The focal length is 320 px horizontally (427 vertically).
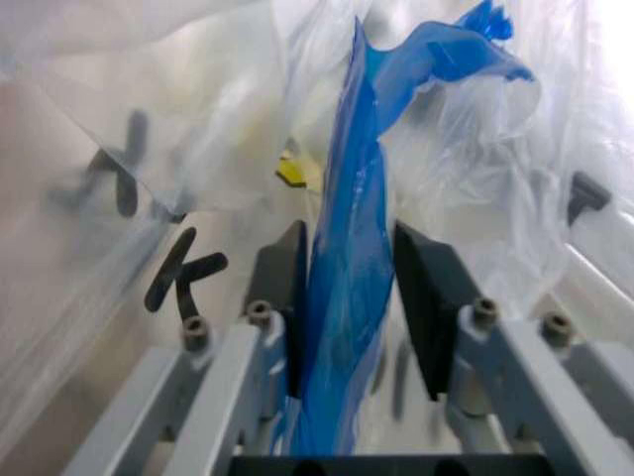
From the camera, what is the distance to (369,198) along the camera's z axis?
110mm

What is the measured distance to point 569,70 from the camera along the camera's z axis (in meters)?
0.177

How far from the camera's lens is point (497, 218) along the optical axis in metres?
0.203

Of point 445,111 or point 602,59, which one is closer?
point 602,59

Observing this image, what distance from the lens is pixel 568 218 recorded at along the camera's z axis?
178 millimetres

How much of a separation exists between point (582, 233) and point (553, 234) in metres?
0.013

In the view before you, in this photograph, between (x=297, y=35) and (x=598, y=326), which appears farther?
(x=297, y=35)

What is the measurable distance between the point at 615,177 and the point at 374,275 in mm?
150

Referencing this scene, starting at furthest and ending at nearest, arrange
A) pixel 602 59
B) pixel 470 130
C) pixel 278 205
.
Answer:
pixel 278 205, pixel 470 130, pixel 602 59

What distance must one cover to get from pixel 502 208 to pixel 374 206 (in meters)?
0.133

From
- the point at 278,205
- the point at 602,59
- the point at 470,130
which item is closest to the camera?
the point at 602,59

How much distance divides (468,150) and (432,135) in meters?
0.026

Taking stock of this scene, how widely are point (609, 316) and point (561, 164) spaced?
66 mm

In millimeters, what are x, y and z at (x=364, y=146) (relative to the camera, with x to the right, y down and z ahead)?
(17, -24, 111)

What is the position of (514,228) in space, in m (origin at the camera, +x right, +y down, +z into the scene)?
(0.123, -0.005, 0.196)

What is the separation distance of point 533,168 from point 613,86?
0.045m

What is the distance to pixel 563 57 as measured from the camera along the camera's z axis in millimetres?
178

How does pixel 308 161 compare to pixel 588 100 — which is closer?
pixel 588 100

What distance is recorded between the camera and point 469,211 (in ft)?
0.706

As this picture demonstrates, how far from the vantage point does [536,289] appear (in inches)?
7.52

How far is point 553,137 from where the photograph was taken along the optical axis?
18.2 cm

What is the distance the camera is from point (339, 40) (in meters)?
0.225

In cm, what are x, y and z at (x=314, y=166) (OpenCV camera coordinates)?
(0.0, -4.1, 24.2)
